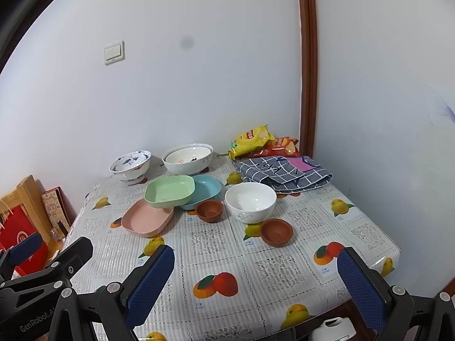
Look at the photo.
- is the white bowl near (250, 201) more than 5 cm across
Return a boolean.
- true
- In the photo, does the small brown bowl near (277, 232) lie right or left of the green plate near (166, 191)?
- right
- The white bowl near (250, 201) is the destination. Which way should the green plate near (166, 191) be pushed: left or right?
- right
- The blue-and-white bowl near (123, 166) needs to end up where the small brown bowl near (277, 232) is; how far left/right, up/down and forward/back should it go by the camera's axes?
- right by 59.0 cm, down by 19.8 cm and back by 22.8 cm
